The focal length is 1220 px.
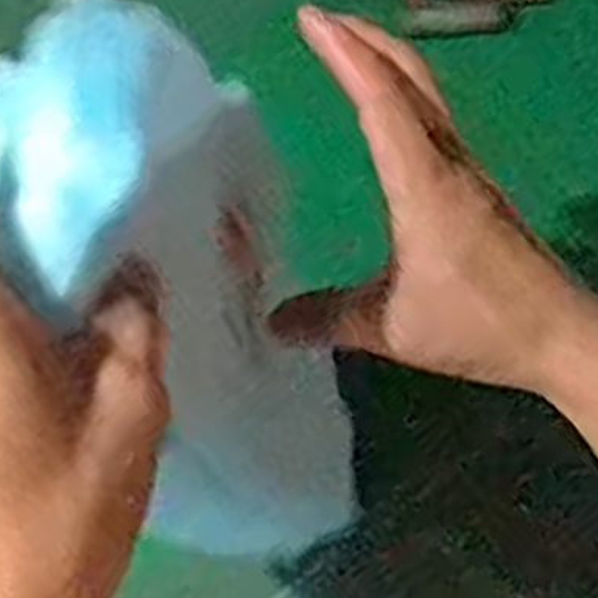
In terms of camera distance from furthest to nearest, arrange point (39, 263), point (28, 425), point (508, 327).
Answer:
point (508, 327) > point (39, 263) > point (28, 425)

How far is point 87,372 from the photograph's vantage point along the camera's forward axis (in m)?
0.324

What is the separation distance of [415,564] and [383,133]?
234 mm

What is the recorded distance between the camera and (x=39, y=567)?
0.312m

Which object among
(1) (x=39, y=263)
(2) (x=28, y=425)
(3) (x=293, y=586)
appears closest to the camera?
(2) (x=28, y=425)

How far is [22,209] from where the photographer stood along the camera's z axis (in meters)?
0.346

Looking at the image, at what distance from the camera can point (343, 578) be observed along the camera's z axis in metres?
0.585

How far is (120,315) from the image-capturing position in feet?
1.134

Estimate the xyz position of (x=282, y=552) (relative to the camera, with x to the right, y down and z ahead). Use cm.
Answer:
(-0.7, 11.8, 58.4)

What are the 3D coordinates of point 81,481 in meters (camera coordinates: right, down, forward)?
(-0.055, 0.046, 0.314)

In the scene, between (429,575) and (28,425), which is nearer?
(28,425)

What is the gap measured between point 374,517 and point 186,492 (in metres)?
0.090

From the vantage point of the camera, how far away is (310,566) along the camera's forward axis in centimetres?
58.4

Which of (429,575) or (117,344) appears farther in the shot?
(429,575)

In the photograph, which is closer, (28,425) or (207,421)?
(28,425)

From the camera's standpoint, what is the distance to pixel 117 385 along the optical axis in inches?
12.91

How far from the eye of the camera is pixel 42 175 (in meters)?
0.348

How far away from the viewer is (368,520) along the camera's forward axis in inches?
23.25

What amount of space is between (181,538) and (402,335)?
186 millimetres

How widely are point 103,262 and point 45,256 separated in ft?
0.052

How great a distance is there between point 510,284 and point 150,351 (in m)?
0.156

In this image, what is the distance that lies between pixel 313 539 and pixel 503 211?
20.7 cm

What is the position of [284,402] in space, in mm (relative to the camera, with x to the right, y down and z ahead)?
(-7, 49, 595)
